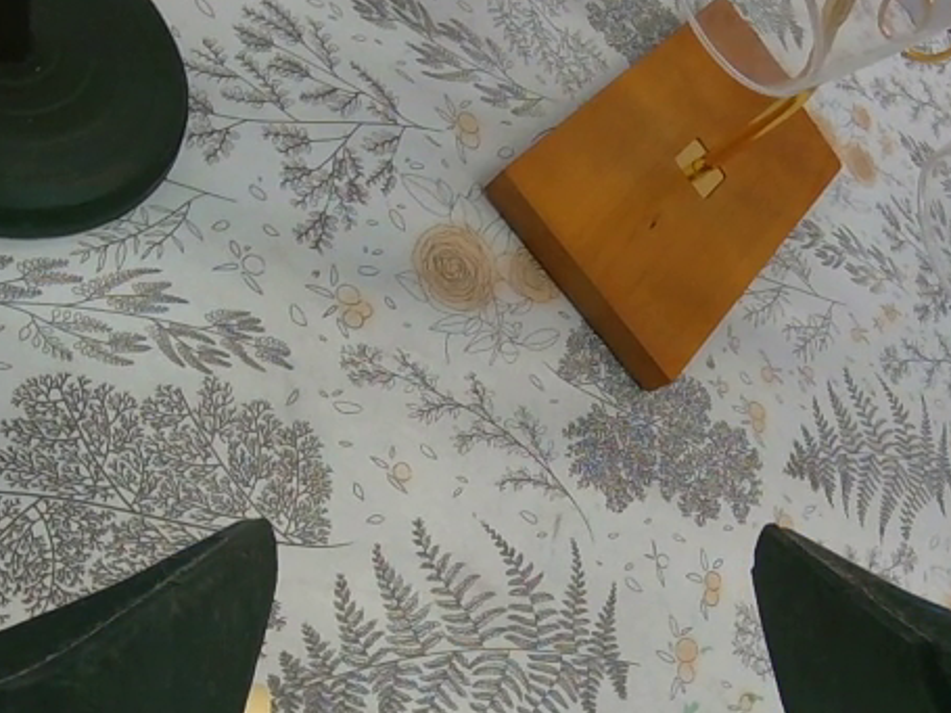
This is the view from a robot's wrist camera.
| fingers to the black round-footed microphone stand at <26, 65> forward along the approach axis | 17.7cm. |
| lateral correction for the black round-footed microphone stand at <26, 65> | Left. |
